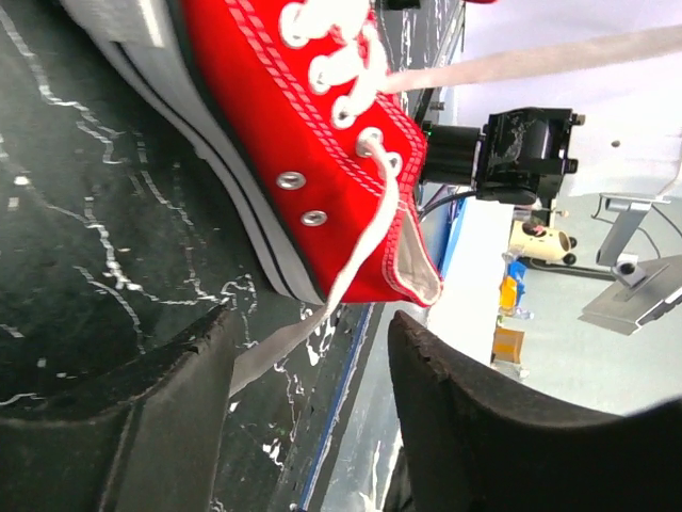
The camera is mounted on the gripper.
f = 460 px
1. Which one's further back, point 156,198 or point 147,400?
Probably point 156,198.
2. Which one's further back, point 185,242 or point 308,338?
Probably point 308,338.
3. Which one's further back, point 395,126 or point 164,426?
Probably point 395,126.
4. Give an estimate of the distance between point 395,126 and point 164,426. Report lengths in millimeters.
About 113 mm apart.
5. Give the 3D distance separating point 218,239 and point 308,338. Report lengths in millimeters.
130 mm or so.
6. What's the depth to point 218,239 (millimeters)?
Depth: 176 mm.
